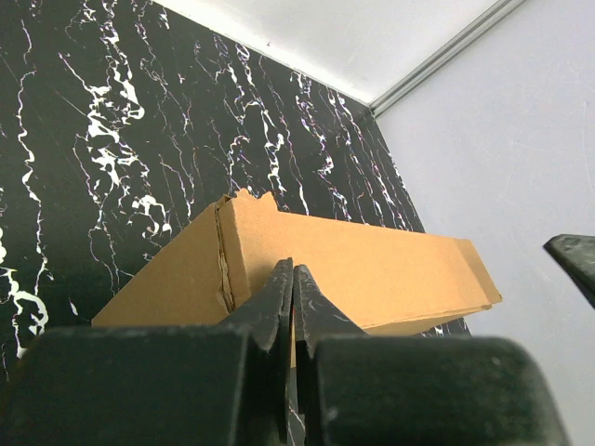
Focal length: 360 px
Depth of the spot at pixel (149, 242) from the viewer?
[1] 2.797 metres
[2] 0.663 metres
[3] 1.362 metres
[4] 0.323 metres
4
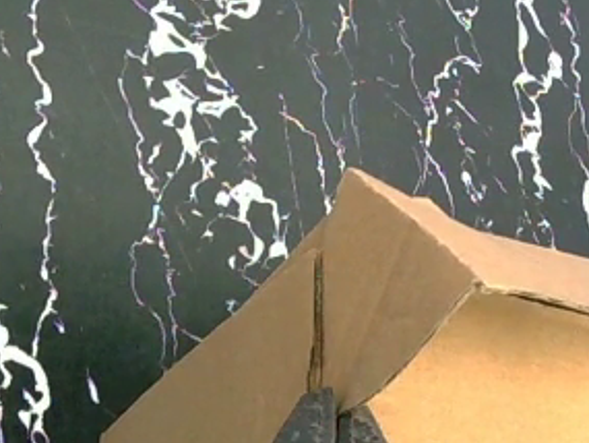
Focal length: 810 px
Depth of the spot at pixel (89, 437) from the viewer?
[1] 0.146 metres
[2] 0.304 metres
2
